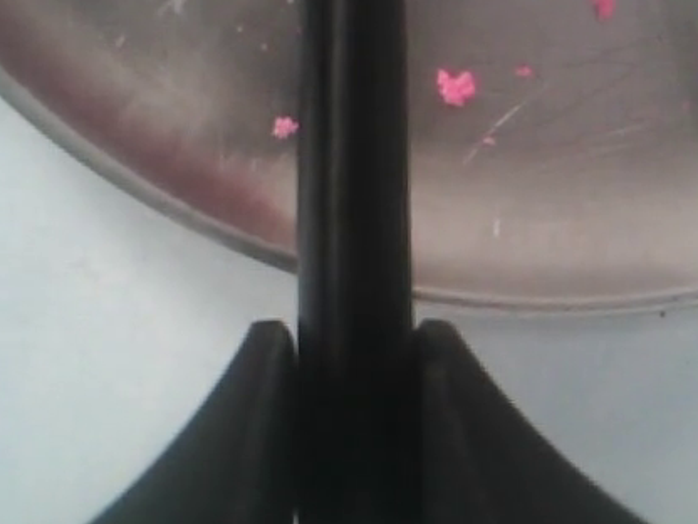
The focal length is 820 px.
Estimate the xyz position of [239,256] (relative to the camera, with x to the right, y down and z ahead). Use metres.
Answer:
(-0.022, -0.001, 0.167)

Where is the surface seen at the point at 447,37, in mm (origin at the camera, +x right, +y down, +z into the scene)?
(19, -42, 155)

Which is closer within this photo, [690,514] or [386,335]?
[386,335]

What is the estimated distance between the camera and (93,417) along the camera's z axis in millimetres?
172

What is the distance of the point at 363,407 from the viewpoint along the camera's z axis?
11.6 centimetres

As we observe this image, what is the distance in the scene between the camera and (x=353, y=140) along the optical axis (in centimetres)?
11.7

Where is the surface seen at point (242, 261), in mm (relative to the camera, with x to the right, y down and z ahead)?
(-22, 0, 167)

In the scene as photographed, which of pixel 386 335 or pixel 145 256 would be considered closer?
pixel 386 335

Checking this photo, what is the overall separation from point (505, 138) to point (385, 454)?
7.0 cm

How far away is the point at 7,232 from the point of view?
0.17 m

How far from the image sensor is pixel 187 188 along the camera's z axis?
15.6 cm

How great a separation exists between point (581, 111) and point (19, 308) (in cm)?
11.8

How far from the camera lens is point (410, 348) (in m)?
0.12

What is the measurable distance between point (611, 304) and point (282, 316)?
0.06 m

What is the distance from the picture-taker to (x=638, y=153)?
159mm

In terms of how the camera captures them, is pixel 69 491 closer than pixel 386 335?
No

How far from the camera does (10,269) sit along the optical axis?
0.17m

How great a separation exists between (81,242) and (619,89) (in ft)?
0.36

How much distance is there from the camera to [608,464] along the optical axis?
17.4 cm
